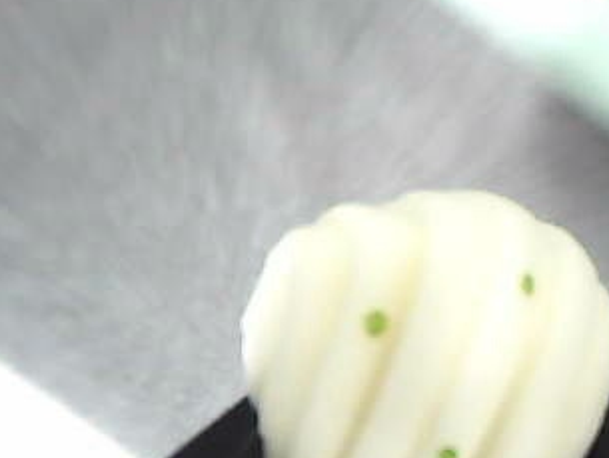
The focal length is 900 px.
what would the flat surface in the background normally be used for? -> it's for setting things down and working on.
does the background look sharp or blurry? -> pretty blurry
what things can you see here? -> a cream ridged lump with green specks, a grey surface, something pale green, some black bits
At what distance from the camera does point <158, 89> appear, in mm? -> 209 millimeters
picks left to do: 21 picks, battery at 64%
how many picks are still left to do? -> 21 picks
